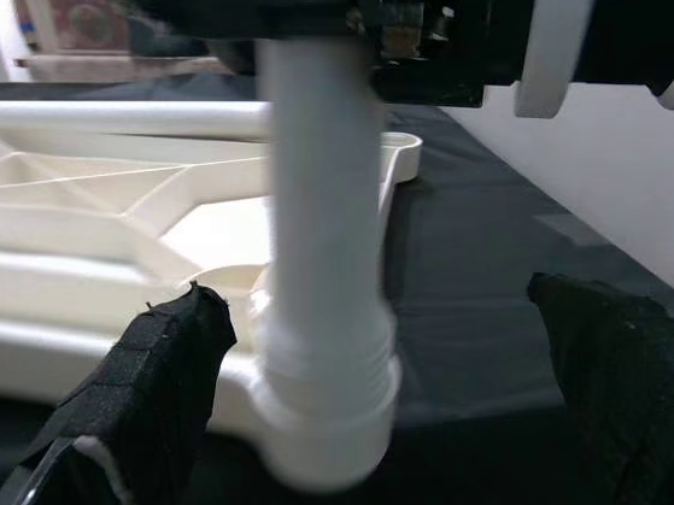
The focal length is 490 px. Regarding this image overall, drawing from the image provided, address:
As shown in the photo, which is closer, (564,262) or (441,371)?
(441,371)

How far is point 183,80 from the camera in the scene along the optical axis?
0.882m

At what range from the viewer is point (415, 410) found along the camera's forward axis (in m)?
0.220

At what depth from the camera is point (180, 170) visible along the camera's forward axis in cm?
39.8

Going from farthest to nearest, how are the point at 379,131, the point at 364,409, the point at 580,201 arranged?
the point at 580,201, the point at 364,409, the point at 379,131

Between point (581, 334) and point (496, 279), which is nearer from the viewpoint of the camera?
point (581, 334)

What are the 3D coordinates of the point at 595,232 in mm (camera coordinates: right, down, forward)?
(204, -16, 382)

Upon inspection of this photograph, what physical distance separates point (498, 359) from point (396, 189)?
23.4cm

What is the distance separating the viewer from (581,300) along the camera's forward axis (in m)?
0.087

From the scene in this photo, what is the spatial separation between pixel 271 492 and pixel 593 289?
0.151 m

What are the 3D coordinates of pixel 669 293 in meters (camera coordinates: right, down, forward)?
(0.212, 0.026, 0.306)

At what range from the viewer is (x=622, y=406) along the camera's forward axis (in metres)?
0.072

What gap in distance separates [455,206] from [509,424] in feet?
0.780

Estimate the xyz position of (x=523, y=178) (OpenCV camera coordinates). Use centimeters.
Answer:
(18.4, -7.2, 47.9)

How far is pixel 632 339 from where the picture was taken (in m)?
0.072

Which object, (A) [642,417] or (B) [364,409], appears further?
(B) [364,409]

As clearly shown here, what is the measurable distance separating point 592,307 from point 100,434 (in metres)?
0.077

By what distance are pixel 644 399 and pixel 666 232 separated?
0.345 meters

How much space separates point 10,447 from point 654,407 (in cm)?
23.0

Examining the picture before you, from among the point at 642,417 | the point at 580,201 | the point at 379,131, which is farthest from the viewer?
the point at 580,201

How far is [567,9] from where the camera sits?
82 mm

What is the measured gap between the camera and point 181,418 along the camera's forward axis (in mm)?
78

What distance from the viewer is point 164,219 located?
13.87 inches
